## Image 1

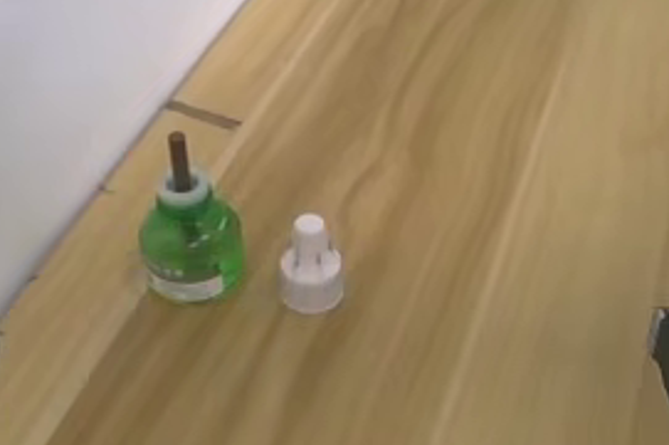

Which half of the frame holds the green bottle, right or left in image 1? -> left
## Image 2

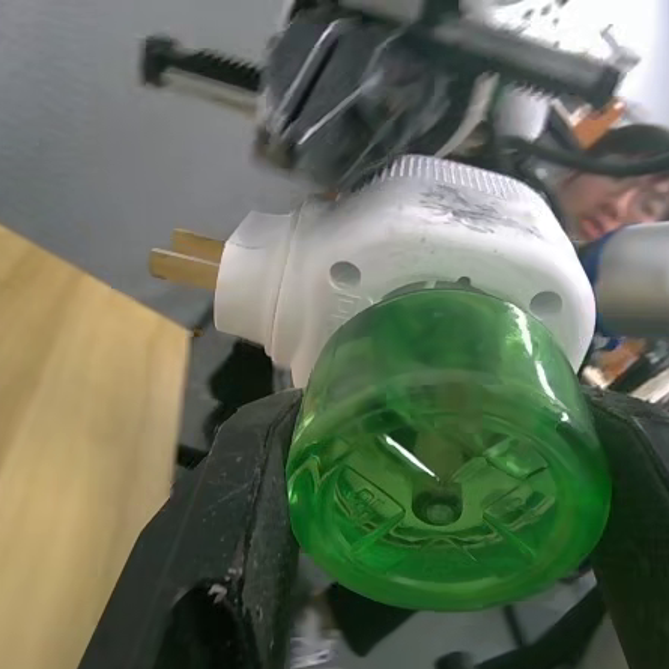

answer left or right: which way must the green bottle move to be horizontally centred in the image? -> left
